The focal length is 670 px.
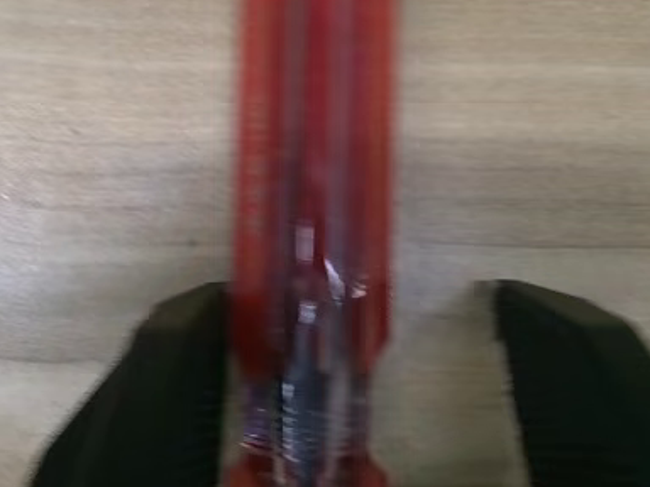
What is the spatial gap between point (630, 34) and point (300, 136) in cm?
6.0

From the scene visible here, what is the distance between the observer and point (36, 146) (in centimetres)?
10.2

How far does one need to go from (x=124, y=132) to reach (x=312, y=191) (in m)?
0.031

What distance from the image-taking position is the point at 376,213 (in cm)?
10.1

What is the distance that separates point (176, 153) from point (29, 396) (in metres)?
0.044

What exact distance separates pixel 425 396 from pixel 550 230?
0.034 meters

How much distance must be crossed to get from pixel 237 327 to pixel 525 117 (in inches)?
2.24

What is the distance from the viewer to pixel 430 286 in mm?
105

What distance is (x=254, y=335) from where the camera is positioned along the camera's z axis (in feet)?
0.328

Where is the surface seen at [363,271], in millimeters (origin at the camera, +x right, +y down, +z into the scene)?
(6, 4, 101)

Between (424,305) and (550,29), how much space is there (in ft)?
0.165

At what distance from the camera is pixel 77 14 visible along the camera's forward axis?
0.337 ft

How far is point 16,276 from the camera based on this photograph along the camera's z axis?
0.331ft

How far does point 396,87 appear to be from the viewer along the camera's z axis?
0.348 feet

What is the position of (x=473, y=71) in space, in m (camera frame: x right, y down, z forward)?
(0.024, -0.028, 0.108)

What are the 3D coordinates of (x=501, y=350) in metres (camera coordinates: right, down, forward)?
(0.027, 0.016, 0.102)

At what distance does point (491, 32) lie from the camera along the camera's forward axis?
0.109 meters

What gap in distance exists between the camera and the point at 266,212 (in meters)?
0.101
